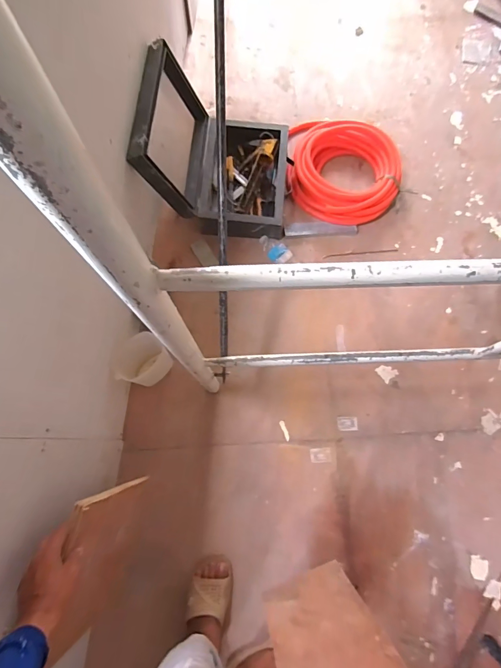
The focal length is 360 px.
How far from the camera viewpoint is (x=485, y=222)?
134.4cm

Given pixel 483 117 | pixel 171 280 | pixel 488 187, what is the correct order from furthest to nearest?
pixel 483 117
pixel 488 187
pixel 171 280

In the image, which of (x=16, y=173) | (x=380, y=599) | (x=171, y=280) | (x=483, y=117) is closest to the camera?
(x=16, y=173)

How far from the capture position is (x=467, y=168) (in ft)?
4.567

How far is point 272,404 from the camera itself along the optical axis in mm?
1144

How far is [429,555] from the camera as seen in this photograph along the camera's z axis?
1.056 meters

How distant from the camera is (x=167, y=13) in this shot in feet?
4.171

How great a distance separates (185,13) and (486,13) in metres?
1.379

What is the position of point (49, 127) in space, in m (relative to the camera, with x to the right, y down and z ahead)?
(-0.092, -0.095, 0.165)

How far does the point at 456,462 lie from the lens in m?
1.118

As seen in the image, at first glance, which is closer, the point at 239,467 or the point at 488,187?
the point at 239,467

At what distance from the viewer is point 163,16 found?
1234 millimetres

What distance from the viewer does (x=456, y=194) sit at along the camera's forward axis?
4.500 ft

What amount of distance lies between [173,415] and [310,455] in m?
0.441

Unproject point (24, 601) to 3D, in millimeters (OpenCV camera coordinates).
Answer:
(-345, 409, 553)

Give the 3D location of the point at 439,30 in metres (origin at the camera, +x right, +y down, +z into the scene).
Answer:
(0.846, -1.359, 1.622)

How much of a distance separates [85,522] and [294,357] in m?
0.501

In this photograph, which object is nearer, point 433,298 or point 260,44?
point 433,298

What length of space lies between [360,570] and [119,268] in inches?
43.91

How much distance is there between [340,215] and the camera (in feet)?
4.179

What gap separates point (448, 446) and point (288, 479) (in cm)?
52.0

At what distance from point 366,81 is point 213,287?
1.662m

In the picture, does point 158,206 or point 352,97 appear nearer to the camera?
point 158,206
